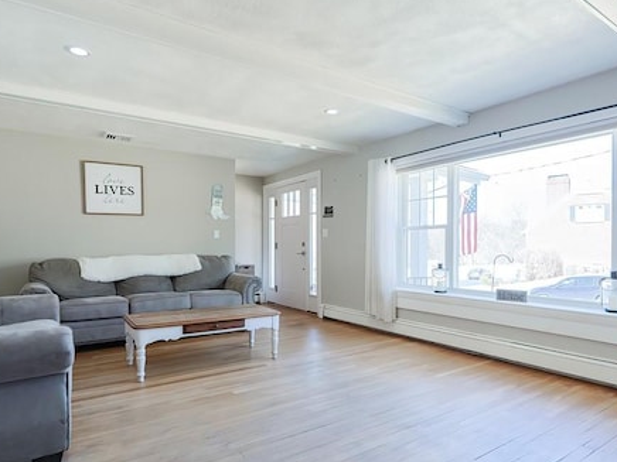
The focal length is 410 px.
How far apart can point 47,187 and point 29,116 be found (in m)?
0.93

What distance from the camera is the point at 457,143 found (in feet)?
13.3

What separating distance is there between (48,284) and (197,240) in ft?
6.11

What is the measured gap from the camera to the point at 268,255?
7.30 meters

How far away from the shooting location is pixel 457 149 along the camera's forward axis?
13.2ft

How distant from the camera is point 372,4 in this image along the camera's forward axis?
2.24m

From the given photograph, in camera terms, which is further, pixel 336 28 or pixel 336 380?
pixel 336 380

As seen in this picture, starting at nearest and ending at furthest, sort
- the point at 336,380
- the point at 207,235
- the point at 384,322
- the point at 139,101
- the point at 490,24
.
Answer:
the point at 490,24, the point at 336,380, the point at 139,101, the point at 384,322, the point at 207,235

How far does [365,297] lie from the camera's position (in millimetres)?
4907

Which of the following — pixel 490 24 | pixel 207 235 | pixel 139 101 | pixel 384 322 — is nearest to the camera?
pixel 490 24

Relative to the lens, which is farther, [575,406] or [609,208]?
[609,208]

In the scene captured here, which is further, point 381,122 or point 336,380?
point 381,122

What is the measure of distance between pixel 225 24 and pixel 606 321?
328 centimetres

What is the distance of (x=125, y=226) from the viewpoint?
516 cm

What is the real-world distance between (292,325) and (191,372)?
203 cm

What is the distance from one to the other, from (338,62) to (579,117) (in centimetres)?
191

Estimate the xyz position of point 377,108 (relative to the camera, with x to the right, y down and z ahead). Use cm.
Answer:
(63, -111, 376)

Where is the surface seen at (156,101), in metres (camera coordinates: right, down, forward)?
(-1.36, -1.16, 3.76)

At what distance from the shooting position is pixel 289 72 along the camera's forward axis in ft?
9.49

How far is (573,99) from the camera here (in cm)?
321

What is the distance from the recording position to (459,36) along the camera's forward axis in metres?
2.55

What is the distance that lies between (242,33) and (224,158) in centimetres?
342

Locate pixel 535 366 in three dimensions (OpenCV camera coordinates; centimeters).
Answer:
(191, 115, 334)
